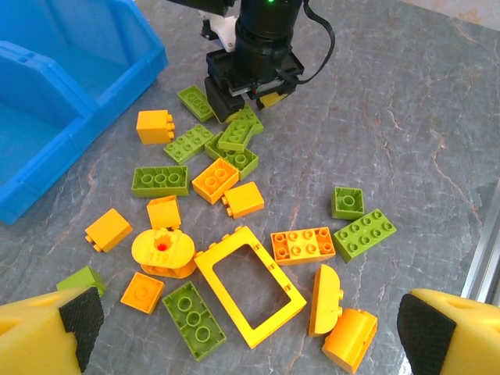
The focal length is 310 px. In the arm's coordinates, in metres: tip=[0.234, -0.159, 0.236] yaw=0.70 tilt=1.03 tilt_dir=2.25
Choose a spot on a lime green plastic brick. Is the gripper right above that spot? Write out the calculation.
Lime green plastic brick: at (198, 327)
Where the gripper would land: (245, 358)
Error right in the picture: about -0.042 m
Error up in the picture: about 0.023 m
Picture right, in the arm's axes = (cos(yaw), sin(yaw)) = (cos(0.70), sin(0.70)) = (0.765, 0.644)
Picture up, in the arm's axes = (-sin(yaw), cos(yaw)) = (-0.644, 0.765)
Move = error right * picture right + error up * picture up = -0.042 * (0.765, 0.644) + 0.023 * (-0.644, 0.765) = (-0.047, -0.009) m
New position = tip + move = (0.234, -0.159) + (-0.047, -0.009) = (0.187, -0.168) m
Length of the move = sqrt((-0.047)^2 + (-0.009)^2) = 0.048 m
Lined up (within 0.02 m)? 0.048 >= 0.02, so no
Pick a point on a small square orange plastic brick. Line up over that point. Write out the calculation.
Small square orange plastic brick: at (144, 289)
Where the gripper would land: (245, 358)
Error right in the picture: about -0.100 m
Error up in the picture: about 0.060 m
Picture right, in the arm's axes = (cos(yaw), sin(yaw)) = (cos(0.70), sin(0.70)) = (0.765, 0.644)
Picture up, in the arm's axes = (-sin(yaw), cos(yaw)) = (-0.644, 0.765)
Move = error right * picture right + error up * picture up = -0.100 * (0.765, 0.644) + 0.060 * (-0.644, 0.765) = (-0.115, -0.019) m
New position = tip + move = (0.234, -0.159) + (-0.115, -0.019) = (0.119, -0.178) m
Length of the move = sqrt((-0.115)^2 + (-0.019)^2) = 0.117 m
Already lined up (within 0.02 m)? 0.117 >= 0.02, so no
